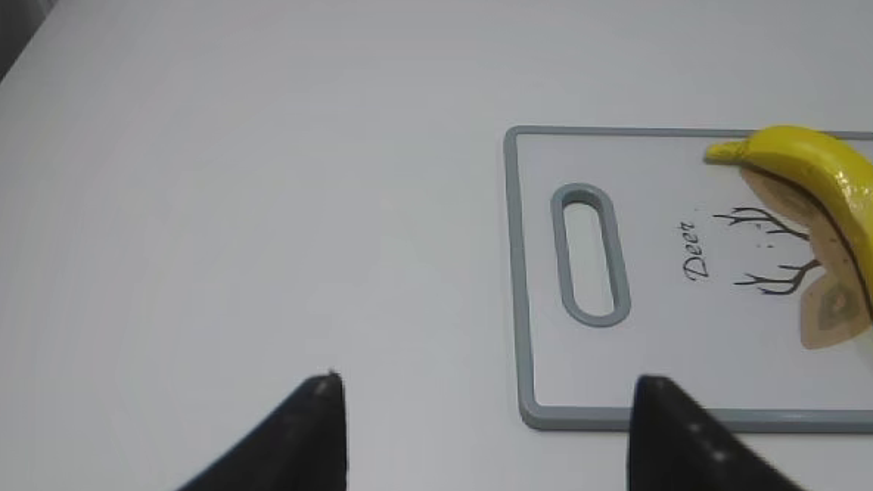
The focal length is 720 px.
Euclidean distance, fingertips → the board @ x=662, y=348 in cm? No need to be exact. Return JSON. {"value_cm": 30}
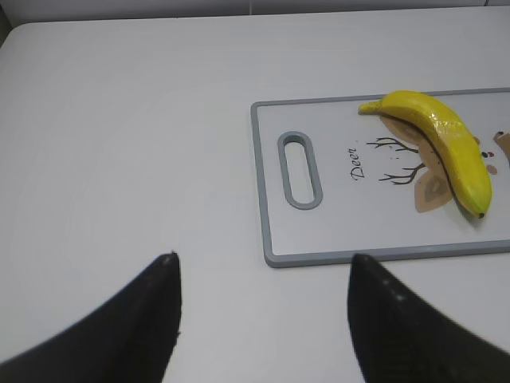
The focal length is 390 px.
Euclidean distance, fingertips → the board @ x=319, y=231 in cm? No need to be exact. Return JSON. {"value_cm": 28}
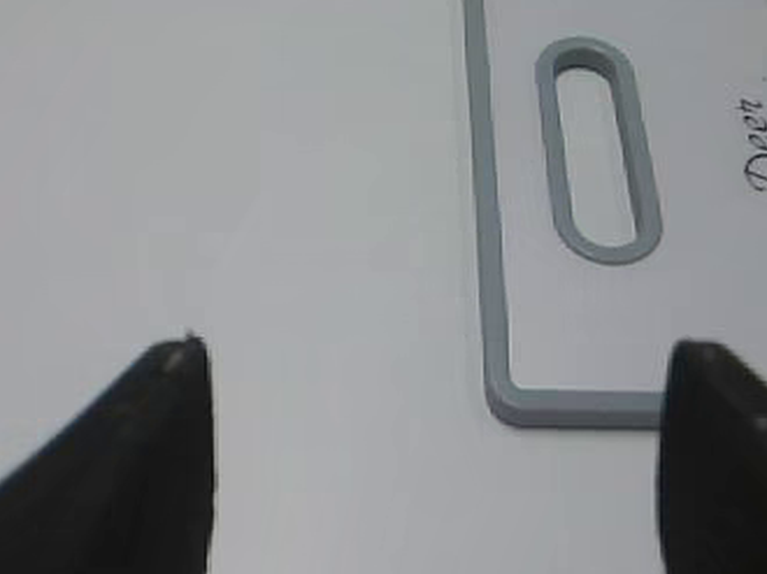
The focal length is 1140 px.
Euclidean distance, fingertips → the board @ x=712, y=275 in cm? No need to be exact. Return JSON. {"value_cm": 31}
